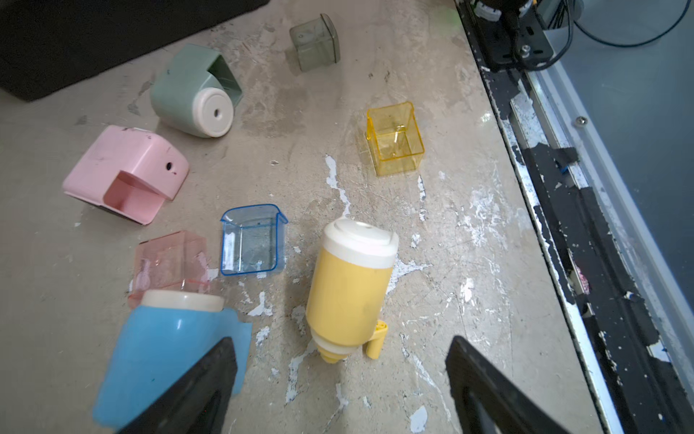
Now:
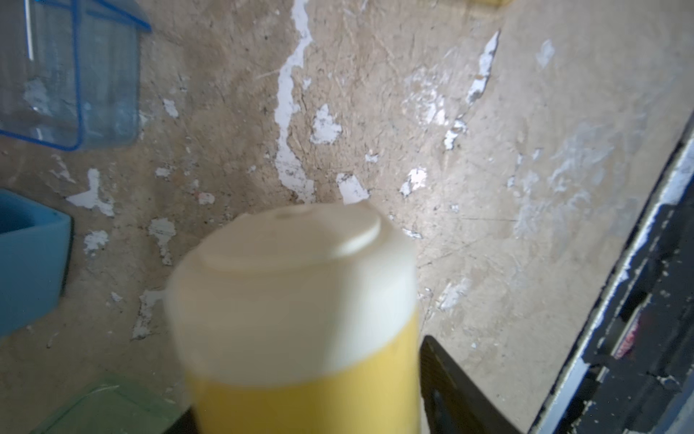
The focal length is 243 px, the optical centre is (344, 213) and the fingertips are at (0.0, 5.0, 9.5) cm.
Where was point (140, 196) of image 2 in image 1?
[285, 297]
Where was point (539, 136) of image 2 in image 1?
[459, 202]
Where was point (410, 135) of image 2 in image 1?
[404, 221]
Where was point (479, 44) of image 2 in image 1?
[414, 181]
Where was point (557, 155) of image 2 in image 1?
[472, 205]
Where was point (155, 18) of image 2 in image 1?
[288, 217]
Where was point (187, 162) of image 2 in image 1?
[307, 271]
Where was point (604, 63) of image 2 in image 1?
[466, 169]
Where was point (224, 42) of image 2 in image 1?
[316, 216]
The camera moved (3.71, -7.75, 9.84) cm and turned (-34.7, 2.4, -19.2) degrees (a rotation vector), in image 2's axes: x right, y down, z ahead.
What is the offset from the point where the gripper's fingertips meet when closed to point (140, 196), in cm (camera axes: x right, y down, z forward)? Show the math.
In image 1: (285, 297)
Lens distortion: small
Corrected for the turn = (285, 297) rotated by (34.7, -2.4, 19.2) degrees = (274, 121)
Shift in x = 274 - 140 = 134 px
Pixels from centre = 274 - 344 = -70 px
Depth = (focal length * move right - pixels from centre * move ahead) / shift = (243 * 3.71 - (-70) * 9.84) / 134 = (901.53 - (-688.8)) / 134 = 1590.33 / 134 = 11.9 cm
Right of the camera = (x - centre x) * depth / focal length = (140 - 344) * 11.9 / 243 = -10.0 cm
Down from the camera = (y - centre y) * depth / focal length = (196 - 213) * 11.9 / 243 = -0.8 cm
From the fingertips = (right, down, depth) - fingertips = (-10.0, -0.8, 11.9) - (0.0, 5.0, 9.5) = (-10.0, -5.8, 2.4) cm
Between the fingers? no
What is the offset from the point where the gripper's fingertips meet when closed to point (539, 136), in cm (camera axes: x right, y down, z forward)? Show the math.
In image 1: (459, 202)
Lens distortion: small
Corrected for the turn = (459, 202) rotated by (34.7, -2.4, 19.2) degrees = (491, 84)
Shift in y = 84 - 136 = -52 px
Pixels from centre = 84 - 213 = -129 px
Depth = (focal length * move down - pixels from centre * move ahead) / shift = (243 * (-7.75) - (-129) * 9.84) / (-52) = (-1883.25 - (-1269.36)) / (-52) = -613.89 / (-52) = 11.8 cm
Right of the camera ≈ 9.5 cm
Down from the camera ≈ -3.4 cm
From the fingertips = (right, down, depth) - fingertips = (9.5, -3.4, 11.8) - (0.0, 5.0, 9.5) = (9.5, -8.4, 2.3) cm
Between the fingers? no
